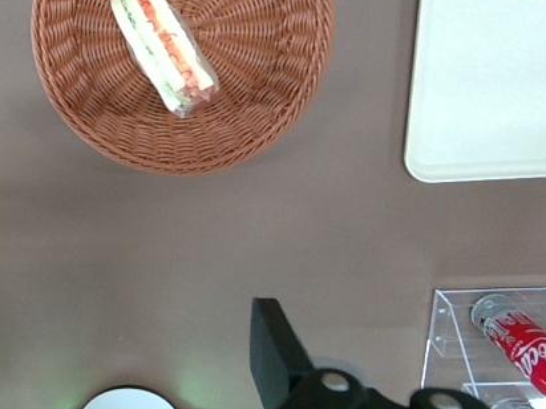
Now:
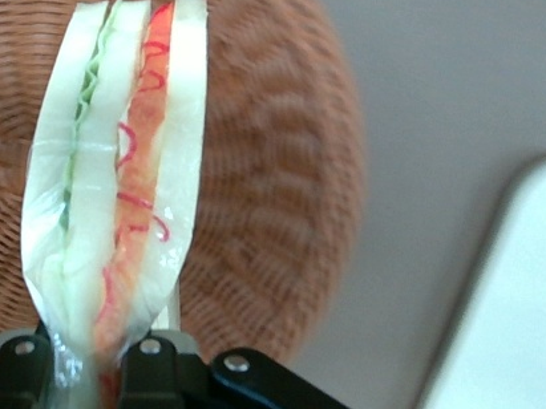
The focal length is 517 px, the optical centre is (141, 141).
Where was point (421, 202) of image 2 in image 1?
out of view
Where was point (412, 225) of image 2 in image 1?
[374, 3]
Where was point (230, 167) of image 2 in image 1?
[268, 1]
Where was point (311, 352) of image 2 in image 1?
[340, 90]
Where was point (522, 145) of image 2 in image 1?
out of view
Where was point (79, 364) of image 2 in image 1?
moved
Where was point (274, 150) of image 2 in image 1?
out of view
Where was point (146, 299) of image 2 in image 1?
moved
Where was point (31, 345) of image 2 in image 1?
on the gripper
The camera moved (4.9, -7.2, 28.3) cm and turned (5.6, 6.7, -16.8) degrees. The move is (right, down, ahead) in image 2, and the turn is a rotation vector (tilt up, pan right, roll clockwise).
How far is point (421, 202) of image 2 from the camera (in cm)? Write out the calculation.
Match in image 1: out of view, so can't triangulate
Depth ≈ 29.1 cm
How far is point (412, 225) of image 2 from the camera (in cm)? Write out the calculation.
Match in image 1: (374, 3)
Lens distortion: small
Without the rotation = (374, 3) rotated by (-5.6, -6.7, 16.8) degrees = (323, 120)
Shift in y = 120 − 225 = -105 px
Pixels from centre = 120 − 141 = -21 px
Depth = (focal length × move down − pixels from centre × move ahead) ÷ shift = (517 × (-7.2) − (-21) × 28.3) ÷ (-105) = (-3722.4 − (-594.3)) ÷ (-105) = -3128.1 ÷ (-105) = 29.8 cm
